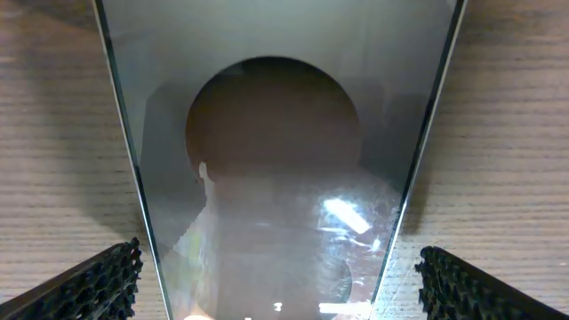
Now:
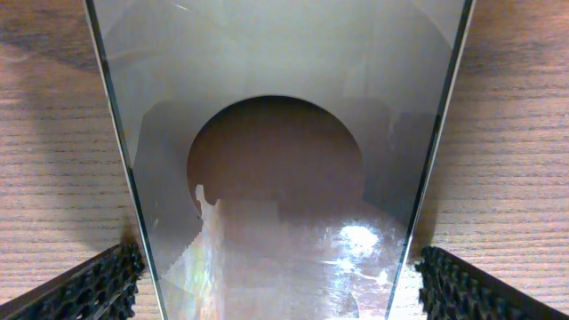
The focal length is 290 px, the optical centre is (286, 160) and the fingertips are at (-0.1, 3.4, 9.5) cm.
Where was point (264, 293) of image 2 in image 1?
[260, 260]
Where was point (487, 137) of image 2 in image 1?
[484, 108]
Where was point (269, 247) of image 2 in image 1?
[267, 214]
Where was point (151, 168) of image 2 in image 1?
[150, 132]
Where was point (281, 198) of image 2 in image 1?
[279, 164]
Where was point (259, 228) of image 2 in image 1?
[256, 194]
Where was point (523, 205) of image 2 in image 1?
[514, 178]
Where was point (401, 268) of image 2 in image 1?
[394, 237]
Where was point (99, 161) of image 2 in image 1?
[97, 124]
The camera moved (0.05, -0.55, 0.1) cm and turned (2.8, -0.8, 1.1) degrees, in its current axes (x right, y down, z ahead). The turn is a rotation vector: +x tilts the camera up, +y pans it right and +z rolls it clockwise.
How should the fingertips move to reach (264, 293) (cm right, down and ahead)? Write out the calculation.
Match in image 1: (260, 260)
Lens distortion: small
With the camera's turn undone = (260, 260) rotated by (-2.8, 0.8, -1.1) degrees = (266, 276)
Parallax in y = 276 - 293 = -17 px
Pixels from centre = 276 - 160 = 116 px
Depth = (focal length * move down - pixels from centre * move ahead) / parallax = (290 * (-0.55) - 116 * 0.1) / (-17) = (-159.5 - 11.6) / (-17) = -171.1 / (-17) = 10.1 cm
Right of the camera = (x - centre x) * depth / focal length = (264 - 286) * 10.1 / 290 = -0.8 cm
Down from the camera = (y - centre y) * depth / focal length = (293 - 160) * 10.1 / 290 = 4.6 cm
Offset = (right, down, depth) - fingertips = (-0.8, 4.6, 10.1) - (-0.1, 3.4, 9.5) = (-0.7, 1.2, 0.6) cm
Between the fingers? maybe
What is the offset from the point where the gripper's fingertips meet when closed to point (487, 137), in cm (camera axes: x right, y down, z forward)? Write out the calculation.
Match in image 1: (484, 108)
Lens distortion: small
With the camera's turn undone = (484, 108) rotated by (-2.8, 0.8, -1.1) degrees = (487, 118)
Parallax in y = 118 - 137 = -19 px
Pixels from centre = 118 - 160 = -42 px
Depth = (focal length * move down - pixels from centre * move ahead) / parallax = (290 * (-0.55) - (-42) * 0.1) / (-19) = (-159.5 - (-4.2)) / (-19) = -155.3 / (-19) = 8.2 cm
Right of the camera = (x - centre x) * depth / focal length = (487 - 286) * 8.2 / 290 = 5.7 cm
Down from the camera = (y - centre y) * depth / focal length = (137 - 160) * 8.2 / 290 = -0.7 cm
Offset = (right, down, depth) - fingertips = (5.7, -0.7, 8.2) - (-0.1, 3.4, 9.5) = (5.8, -4.1, -1.3) cm
Between the fingers? no
